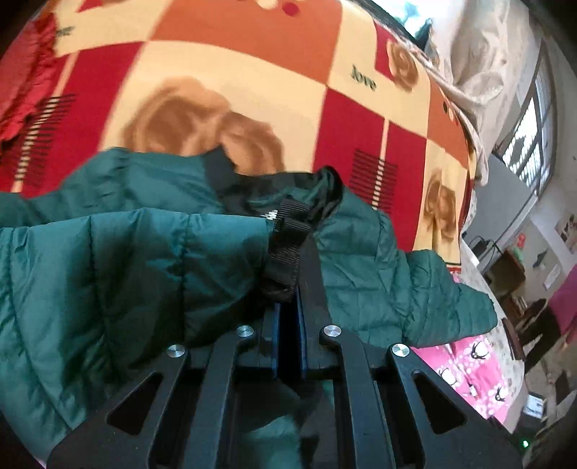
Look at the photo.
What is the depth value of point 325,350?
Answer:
69mm
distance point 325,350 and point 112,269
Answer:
94mm
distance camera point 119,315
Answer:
79mm
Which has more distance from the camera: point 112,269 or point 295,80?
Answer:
point 295,80
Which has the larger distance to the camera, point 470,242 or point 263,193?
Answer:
point 470,242
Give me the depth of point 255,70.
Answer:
215mm
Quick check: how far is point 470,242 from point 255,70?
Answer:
1030mm
